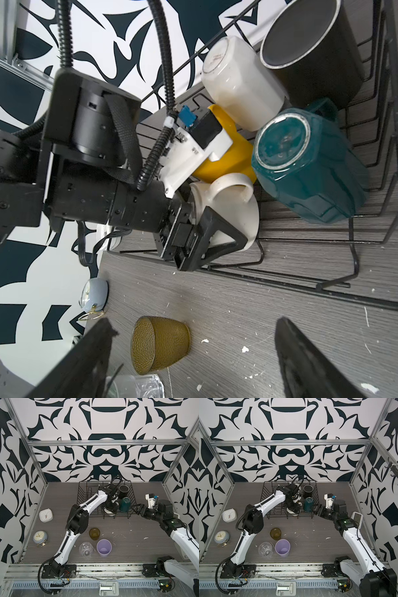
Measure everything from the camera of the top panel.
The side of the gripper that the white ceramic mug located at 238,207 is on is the right.
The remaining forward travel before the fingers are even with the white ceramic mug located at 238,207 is 17.4 centimeters.
